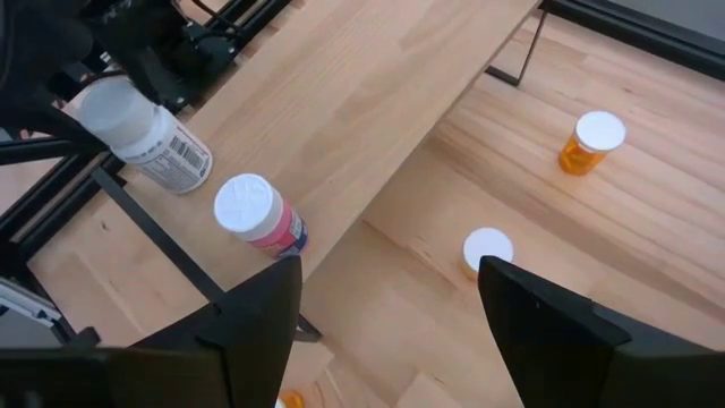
For the orange medicine bottle seen at (600, 132) to switch to the other side of the gripper, must it move right or left in the camera's view?
A. left
B. right
-> A. left
If the white-capped bottle seen at (152, 142) slides right in the image, does the sideways gap between it and the orange medicine bottle seen at (600, 132) get smaller?
A. yes
B. no
-> A. yes
If the white-capped bottle seen at (152, 142) must end up exactly halfway across the photo, which way does it travel, right or left?
A. left
B. right
-> B. right
